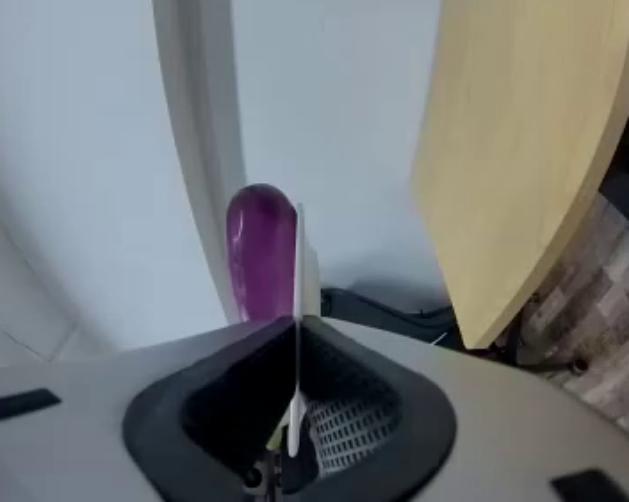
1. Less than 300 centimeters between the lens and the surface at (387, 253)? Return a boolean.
True
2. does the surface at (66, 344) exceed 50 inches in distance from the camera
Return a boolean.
True
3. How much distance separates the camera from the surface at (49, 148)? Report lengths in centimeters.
Looks like 77.6 centimeters.
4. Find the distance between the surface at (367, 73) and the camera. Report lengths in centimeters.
Roughly 66.5 centimeters.
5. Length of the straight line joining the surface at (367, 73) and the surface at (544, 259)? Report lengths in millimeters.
They're about 661 millimeters apart.
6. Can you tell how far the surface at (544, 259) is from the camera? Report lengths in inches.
It's about 11.4 inches away.
